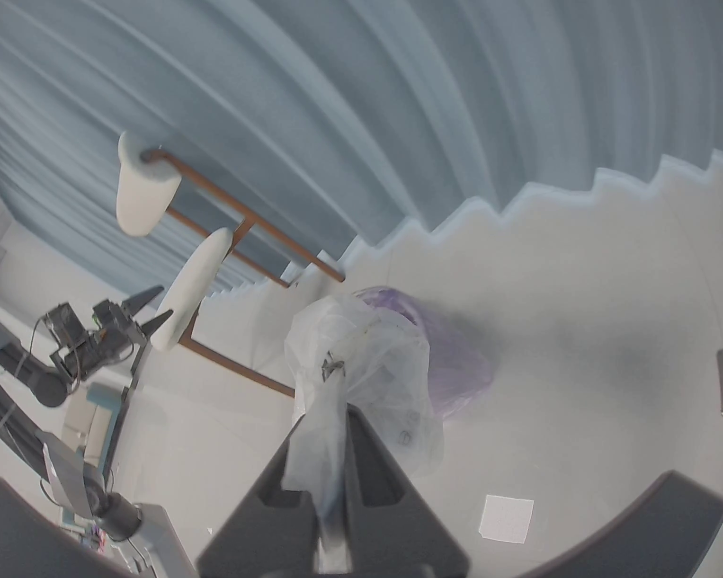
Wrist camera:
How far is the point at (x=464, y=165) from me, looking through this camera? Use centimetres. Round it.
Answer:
56 cm
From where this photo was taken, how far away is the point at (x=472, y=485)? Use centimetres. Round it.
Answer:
36 cm
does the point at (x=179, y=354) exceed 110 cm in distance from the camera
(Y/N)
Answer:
Y
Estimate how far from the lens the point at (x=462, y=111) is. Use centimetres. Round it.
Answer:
38 cm
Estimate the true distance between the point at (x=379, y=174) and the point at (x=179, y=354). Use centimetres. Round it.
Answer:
197 cm
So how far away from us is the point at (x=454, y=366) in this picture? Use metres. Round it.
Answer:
0.31 m
